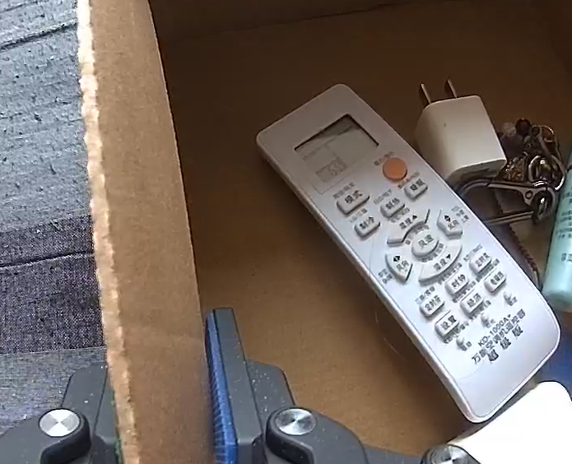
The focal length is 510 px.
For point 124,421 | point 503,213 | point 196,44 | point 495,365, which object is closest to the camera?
point 124,421

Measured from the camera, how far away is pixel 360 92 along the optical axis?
8.40 inches

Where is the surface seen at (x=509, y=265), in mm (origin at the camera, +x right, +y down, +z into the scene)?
(80, 13, 168)

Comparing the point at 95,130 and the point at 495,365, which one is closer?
the point at 95,130

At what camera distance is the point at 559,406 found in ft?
0.490

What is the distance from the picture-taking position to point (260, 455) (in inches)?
3.09

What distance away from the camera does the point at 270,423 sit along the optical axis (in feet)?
0.275

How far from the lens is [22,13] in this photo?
0.231 meters

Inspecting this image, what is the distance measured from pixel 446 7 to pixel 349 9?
0.052 metres

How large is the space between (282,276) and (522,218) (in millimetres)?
100

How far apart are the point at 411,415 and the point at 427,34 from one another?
16.8 cm

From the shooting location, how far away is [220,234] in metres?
0.191

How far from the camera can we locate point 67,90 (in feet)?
0.702

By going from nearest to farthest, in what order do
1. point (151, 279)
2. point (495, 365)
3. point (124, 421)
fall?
point (124, 421) < point (151, 279) < point (495, 365)

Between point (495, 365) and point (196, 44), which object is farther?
point (196, 44)

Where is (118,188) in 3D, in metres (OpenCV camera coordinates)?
(-0.029, -0.007, 0.084)

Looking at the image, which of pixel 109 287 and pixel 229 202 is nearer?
pixel 109 287

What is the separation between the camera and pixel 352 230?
17.6cm

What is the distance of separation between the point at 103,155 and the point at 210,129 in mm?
128

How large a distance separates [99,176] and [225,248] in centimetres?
11.2

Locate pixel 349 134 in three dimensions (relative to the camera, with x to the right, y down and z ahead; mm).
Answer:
(25, -37, 192)

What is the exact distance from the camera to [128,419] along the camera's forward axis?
68 millimetres

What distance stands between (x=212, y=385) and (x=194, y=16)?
16.9 cm
